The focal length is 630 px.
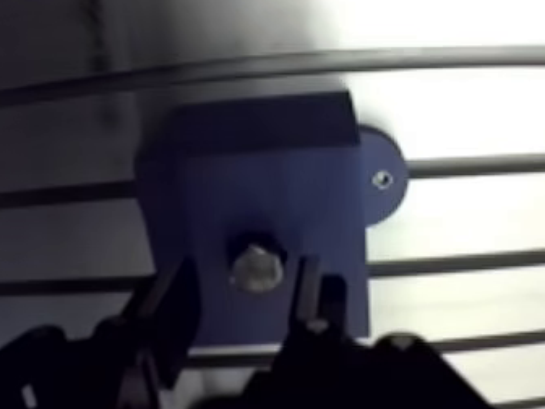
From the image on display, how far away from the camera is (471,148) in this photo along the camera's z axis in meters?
0.261

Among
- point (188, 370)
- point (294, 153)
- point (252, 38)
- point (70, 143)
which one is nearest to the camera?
point (294, 153)

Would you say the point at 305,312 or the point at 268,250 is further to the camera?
the point at 268,250

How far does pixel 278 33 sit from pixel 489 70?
3.53 inches

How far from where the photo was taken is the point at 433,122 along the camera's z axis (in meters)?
0.258

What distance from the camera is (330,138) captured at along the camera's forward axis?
202 mm

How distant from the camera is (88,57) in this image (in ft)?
0.842

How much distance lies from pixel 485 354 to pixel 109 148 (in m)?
0.216

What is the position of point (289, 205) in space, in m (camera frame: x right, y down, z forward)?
(0.006, 0.000, 0.203)

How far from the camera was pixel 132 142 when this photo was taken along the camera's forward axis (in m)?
0.272

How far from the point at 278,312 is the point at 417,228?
3.65 inches

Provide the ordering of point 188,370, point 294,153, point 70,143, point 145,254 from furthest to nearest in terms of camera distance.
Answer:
point 188,370 → point 145,254 → point 70,143 → point 294,153

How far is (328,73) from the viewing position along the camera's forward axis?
254mm

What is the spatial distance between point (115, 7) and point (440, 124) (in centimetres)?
14.7

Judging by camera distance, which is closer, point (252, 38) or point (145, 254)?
point (252, 38)

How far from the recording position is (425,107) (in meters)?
0.256

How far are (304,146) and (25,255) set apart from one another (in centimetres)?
17.7

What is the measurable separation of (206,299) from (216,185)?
0.043 metres

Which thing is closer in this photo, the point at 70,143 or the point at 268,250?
the point at 268,250

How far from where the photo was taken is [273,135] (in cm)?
21.2

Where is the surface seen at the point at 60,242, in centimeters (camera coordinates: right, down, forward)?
(-10.5, 1.8, 29.6)

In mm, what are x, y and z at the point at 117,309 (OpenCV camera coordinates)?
(-80, 53, 310)

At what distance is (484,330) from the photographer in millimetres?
301
